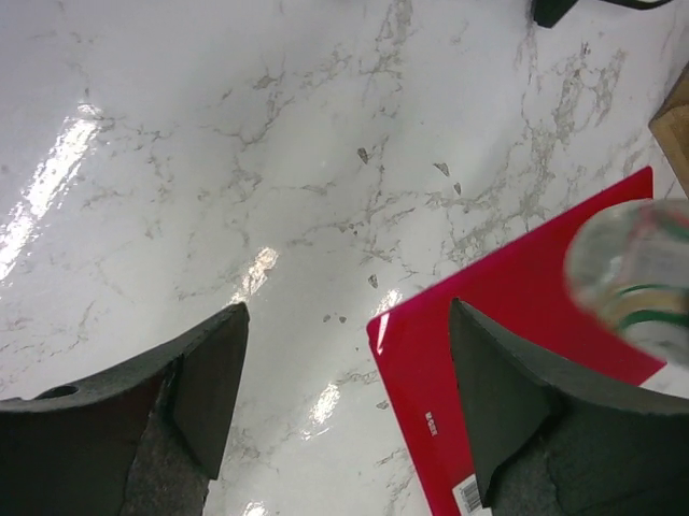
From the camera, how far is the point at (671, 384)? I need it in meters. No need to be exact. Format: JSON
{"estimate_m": 0.52}

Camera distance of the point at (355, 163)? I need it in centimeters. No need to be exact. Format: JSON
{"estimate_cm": 26}

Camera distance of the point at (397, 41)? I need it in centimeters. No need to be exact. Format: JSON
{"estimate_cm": 25}

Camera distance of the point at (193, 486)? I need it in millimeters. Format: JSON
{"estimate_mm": 100}

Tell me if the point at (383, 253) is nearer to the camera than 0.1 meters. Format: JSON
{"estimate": false}

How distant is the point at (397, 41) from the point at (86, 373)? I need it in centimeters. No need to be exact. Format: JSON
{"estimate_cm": 26}

